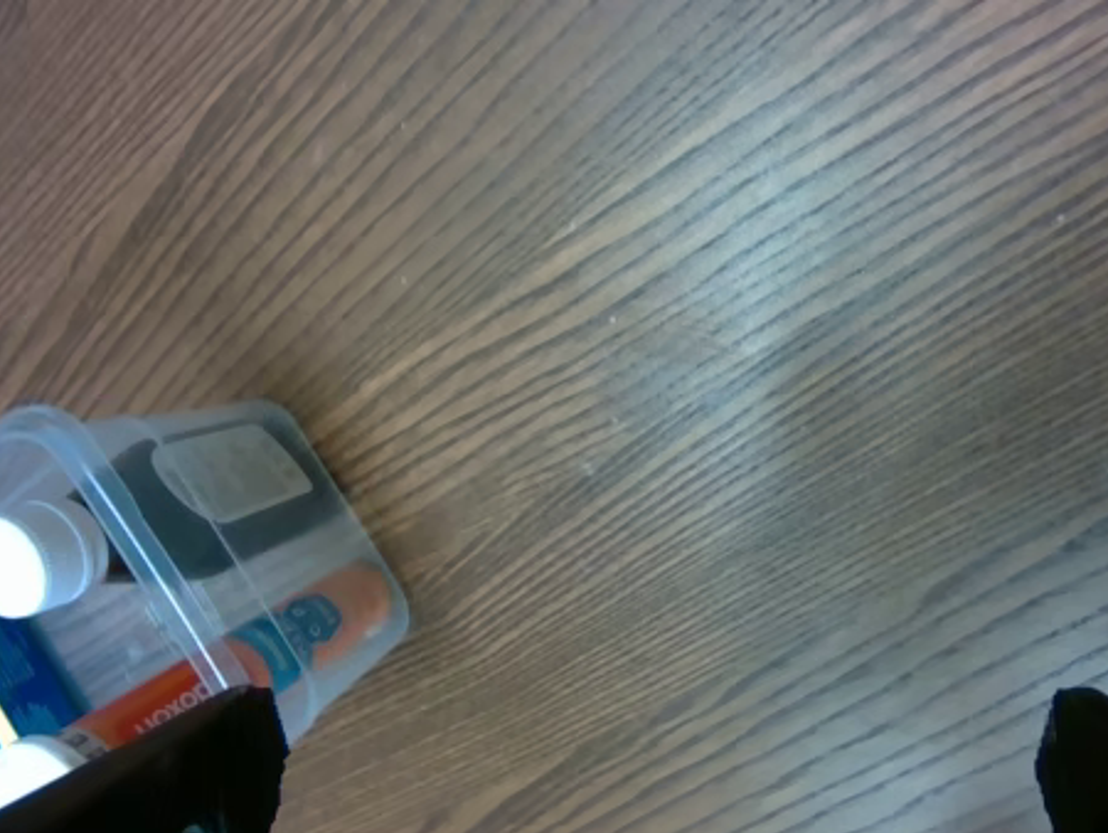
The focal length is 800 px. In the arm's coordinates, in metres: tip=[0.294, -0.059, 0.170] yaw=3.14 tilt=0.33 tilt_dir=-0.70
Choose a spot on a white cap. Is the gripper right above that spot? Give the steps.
White cap: at (30, 550)
Spot straight below the gripper: (790, 432)
Offset right in the image ≈ -0.187 m
Offset up in the image ≈ -0.020 m
Image right, in the arm's axes = (cos(yaw), sin(yaw)) = (cos(3.14), sin(3.14)) = (-1.000, 0.002)
Image up, in the arm's axes = (-sin(yaw), cos(yaw)) = (-0.002, -1.000)
Move = offset right · image right + offset up · image up = -0.187 · (-1.000, 0.002) + (-0.020) · (-0.002, -1.000) = (0.187, 0.020) m
Target = tip + move = (0.294, -0.059) + (0.187, 0.020) = (0.481, -0.039) m
Length of the move = √(0.187² + 0.020²) = 0.188 m
Lined up (within 0.02 m)? 0.188 ≥ 0.02, so no
